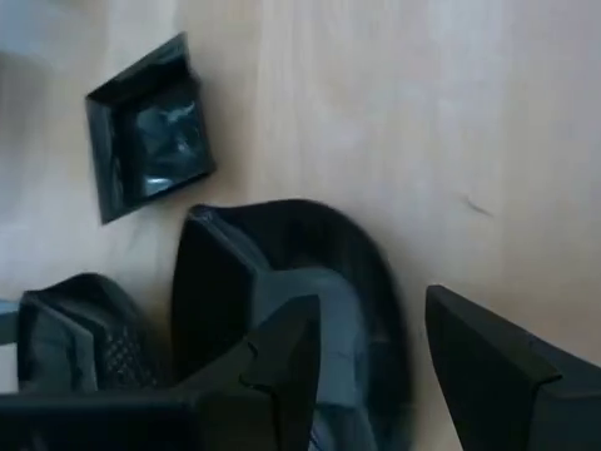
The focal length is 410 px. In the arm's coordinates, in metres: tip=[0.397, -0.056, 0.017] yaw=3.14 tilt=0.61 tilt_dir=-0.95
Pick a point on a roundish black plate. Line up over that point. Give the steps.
Roundish black plate: pixel (341, 271)
Where the gripper would land: (388, 297)
Offset right in the picture ≈ -0.015 m
Offset up in the picture ≈ 0.009 m
Picture right, in the arm's axes = (cos(yaw), sin(yaw)) = (cos(3.14), sin(3.14)) = (-1.000, 0.002)
Picture up, in the arm's axes = (-sin(yaw), cos(yaw)) = (-0.002, -1.000)
Move = offset right × picture right + offset up × picture up = -0.015 × (-1.000, 0.002) + 0.009 × (-0.002, -1.000) = (0.015, -0.009) m
Goal = tip + move = (0.397, -0.056) + (0.015, -0.009) = (0.412, -0.065) m
Length of the move = √(0.015² + (-0.009)²) = 0.017 m
Lined up before moving (within 0.02 m)? 0.017 < 0.02, so yes
